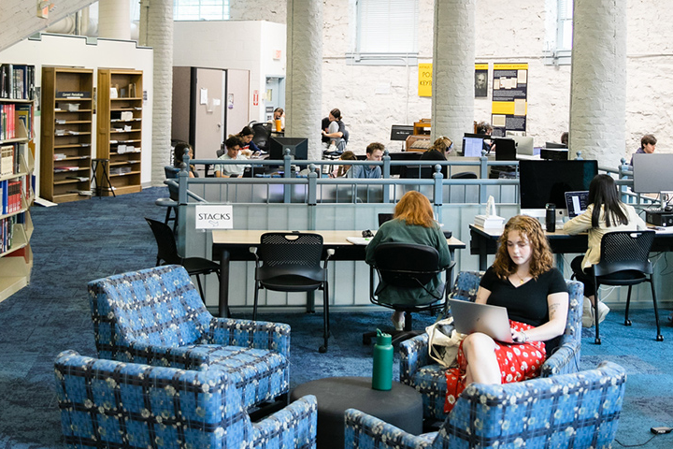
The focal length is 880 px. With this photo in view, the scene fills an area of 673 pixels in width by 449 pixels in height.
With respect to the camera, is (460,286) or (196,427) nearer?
(196,427)

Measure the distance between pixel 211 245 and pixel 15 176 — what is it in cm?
202

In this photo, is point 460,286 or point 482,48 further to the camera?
point 482,48

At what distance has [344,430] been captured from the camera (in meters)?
3.57

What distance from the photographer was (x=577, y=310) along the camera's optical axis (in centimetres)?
450

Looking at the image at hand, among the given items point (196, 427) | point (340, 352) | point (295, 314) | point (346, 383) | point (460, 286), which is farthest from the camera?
point (295, 314)

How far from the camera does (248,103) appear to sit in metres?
19.7

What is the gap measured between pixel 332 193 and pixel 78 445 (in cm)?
456

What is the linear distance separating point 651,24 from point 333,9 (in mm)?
7120

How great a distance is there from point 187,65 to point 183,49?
1.26ft

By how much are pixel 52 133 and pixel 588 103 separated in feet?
27.1

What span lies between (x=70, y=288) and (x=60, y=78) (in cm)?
680

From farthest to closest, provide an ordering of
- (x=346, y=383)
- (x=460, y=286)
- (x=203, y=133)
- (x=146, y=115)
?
(x=203, y=133), (x=146, y=115), (x=460, y=286), (x=346, y=383)

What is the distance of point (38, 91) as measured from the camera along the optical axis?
43.7ft

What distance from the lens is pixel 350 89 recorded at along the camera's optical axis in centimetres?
2034

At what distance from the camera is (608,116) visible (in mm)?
9343

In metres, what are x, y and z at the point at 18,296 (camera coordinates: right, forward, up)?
(-2.82, 7.76, -0.64)

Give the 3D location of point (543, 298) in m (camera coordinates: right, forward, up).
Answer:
(1.06, 4.49, -0.38)

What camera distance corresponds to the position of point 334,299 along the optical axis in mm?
7462

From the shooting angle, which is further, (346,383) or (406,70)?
(406,70)

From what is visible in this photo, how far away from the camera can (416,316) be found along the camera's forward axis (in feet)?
24.2

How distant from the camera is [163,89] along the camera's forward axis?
1639 centimetres

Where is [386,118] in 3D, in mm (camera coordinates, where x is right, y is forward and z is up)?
(1155, 20222, 2450)
